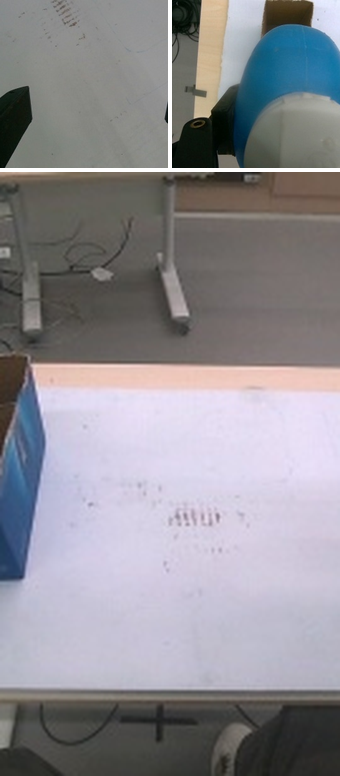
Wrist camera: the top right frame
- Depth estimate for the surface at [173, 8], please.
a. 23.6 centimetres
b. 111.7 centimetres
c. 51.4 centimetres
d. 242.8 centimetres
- b
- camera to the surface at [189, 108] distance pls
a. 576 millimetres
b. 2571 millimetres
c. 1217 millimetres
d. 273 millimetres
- c
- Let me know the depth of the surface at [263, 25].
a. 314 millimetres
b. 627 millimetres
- a
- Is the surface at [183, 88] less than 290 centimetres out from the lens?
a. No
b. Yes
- b
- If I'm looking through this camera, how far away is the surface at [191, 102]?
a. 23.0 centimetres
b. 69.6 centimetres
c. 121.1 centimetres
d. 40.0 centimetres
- c
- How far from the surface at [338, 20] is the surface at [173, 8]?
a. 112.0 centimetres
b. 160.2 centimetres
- a
